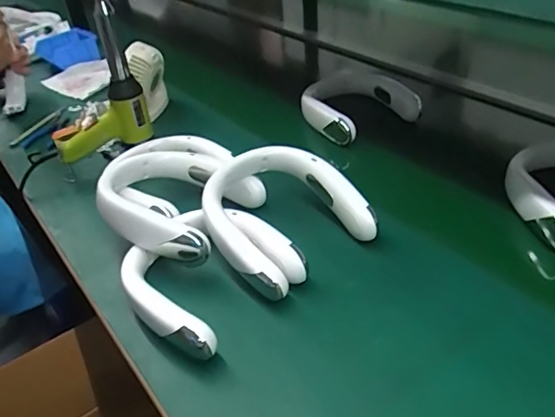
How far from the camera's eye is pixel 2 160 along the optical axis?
873 millimetres

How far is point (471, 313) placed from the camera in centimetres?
60.0

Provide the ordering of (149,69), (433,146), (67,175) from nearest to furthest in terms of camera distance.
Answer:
(67,175) < (149,69) < (433,146)

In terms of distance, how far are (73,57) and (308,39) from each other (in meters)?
0.723

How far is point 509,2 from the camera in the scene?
1.339 m

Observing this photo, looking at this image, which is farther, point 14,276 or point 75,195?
point 14,276

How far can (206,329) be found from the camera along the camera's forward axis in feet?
1.705

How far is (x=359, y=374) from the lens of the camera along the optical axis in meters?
0.502

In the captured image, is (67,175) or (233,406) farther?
(67,175)

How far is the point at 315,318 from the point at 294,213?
0.216 m

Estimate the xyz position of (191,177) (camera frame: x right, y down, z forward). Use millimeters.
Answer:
(-132, -48, 750)

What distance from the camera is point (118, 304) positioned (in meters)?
0.609

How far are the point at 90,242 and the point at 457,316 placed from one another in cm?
50.5

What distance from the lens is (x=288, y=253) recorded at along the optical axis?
1.943 feet

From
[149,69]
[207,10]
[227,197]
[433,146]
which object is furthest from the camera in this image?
[207,10]

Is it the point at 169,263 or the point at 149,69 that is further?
the point at 149,69

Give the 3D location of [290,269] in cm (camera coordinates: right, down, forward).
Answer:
(1.5, 7.4, 58.7)

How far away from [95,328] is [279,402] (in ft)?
1.509

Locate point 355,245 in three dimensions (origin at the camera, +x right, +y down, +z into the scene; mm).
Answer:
(107, 51, 672)

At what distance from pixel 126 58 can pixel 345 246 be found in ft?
1.667

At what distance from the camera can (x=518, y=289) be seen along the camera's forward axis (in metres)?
0.627

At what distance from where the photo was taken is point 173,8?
7.347ft

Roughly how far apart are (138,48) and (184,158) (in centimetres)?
27.3
